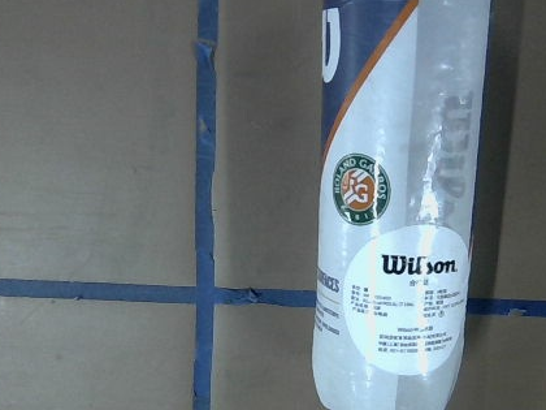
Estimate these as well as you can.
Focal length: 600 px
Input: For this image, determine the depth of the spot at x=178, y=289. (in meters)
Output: 0.338 m.
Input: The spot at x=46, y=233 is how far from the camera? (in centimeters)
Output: 33.4 cm.
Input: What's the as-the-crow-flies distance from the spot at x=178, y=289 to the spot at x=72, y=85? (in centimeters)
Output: 12.0 cm.
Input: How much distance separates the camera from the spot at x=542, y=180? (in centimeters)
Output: 32.0 cm.
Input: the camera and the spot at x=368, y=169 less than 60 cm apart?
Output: Yes.
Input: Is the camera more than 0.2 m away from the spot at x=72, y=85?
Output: Yes.
